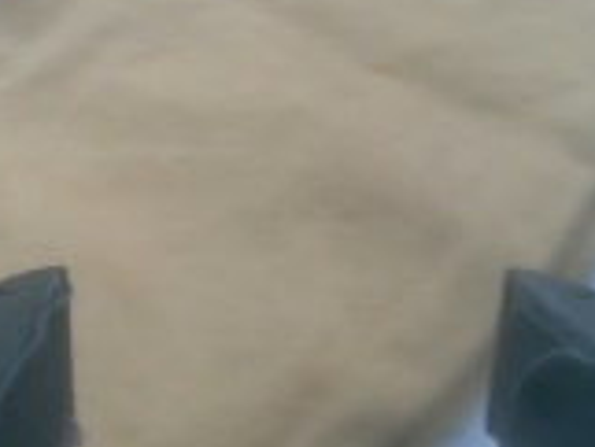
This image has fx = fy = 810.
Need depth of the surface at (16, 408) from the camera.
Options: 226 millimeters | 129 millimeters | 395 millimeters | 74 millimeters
74 millimeters
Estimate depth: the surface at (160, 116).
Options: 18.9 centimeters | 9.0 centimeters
18.9 centimeters
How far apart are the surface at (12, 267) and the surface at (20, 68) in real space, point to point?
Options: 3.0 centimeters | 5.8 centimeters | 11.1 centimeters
5.8 centimeters
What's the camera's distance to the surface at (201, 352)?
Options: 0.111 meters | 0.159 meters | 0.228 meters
0.159 meters
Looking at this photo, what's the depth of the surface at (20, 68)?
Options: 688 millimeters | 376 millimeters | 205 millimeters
205 millimeters
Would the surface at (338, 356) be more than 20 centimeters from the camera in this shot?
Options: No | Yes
No
